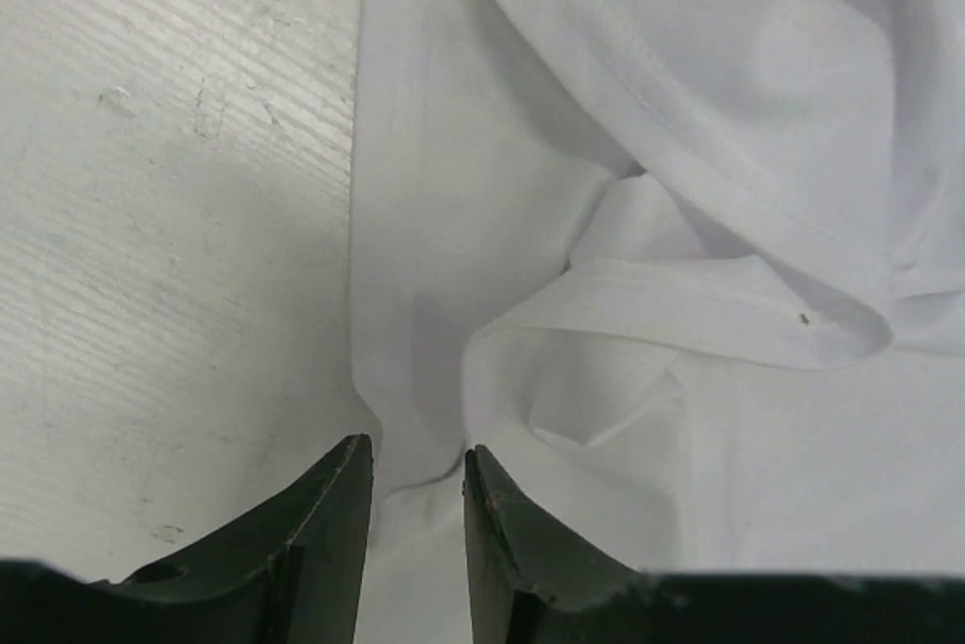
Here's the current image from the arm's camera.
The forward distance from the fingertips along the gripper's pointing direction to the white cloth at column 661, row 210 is 62 mm.
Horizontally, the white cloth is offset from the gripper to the right.
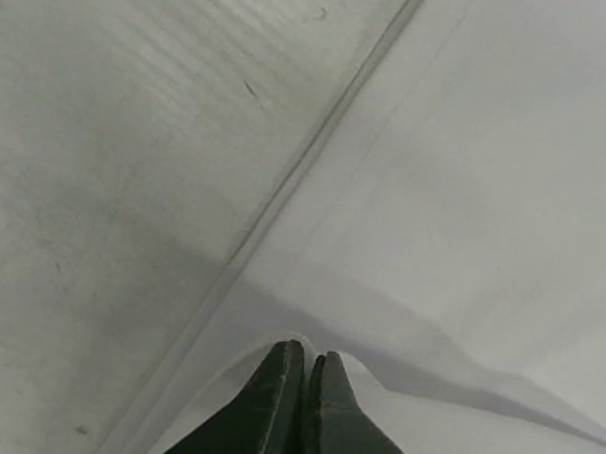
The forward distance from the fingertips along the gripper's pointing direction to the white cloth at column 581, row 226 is 67 mm.
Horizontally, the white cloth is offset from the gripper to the right.
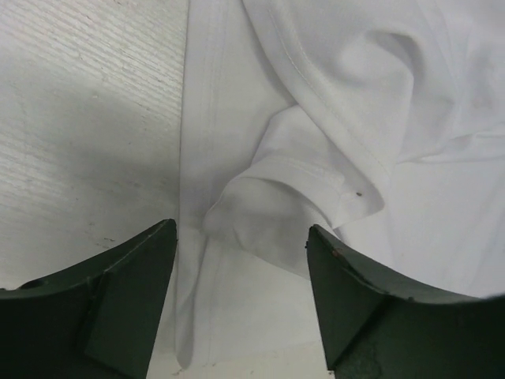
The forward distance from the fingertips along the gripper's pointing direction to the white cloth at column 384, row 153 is 50 mm.
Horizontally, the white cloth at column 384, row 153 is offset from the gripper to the right.
